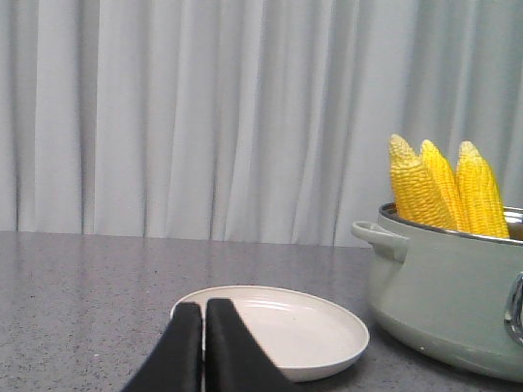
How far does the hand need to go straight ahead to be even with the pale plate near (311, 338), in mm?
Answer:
307 millimetres.
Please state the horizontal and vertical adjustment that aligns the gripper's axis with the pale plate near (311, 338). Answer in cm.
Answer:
Right: 11.6 centimetres, down: 22.9 centimetres.
